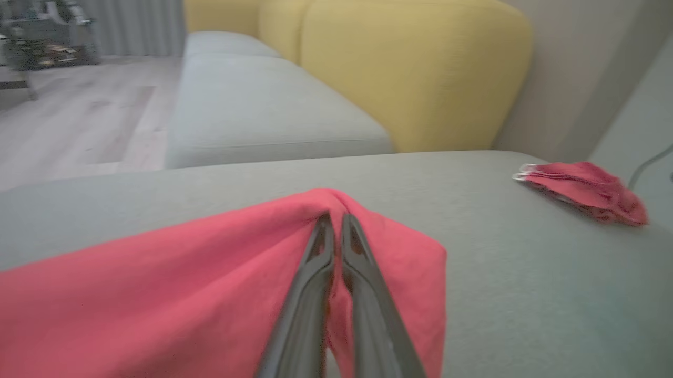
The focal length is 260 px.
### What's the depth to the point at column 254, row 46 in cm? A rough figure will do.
174 centimeters.

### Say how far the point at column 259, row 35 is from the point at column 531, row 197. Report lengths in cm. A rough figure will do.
265 centimeters.

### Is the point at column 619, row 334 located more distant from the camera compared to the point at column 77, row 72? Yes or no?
No.

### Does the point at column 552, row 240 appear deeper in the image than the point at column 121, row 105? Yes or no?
No.

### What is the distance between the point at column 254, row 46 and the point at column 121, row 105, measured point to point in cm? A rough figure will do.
93 centimeters.

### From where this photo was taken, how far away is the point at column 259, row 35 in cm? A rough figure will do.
232 centimeters.

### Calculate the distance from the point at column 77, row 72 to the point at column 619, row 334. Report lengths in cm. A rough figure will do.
329 centimeters.

